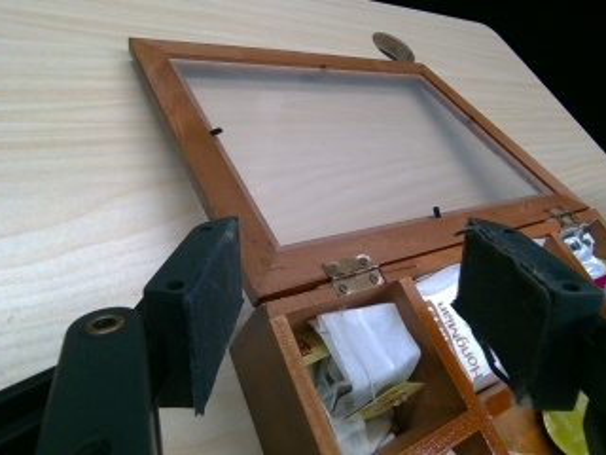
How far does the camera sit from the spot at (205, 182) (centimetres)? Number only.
18.0

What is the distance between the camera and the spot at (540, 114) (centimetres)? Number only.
47.7

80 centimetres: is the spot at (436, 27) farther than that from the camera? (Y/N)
N

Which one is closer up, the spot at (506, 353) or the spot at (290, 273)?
spot at (506, 353)

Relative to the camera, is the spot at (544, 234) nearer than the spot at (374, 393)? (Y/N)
N

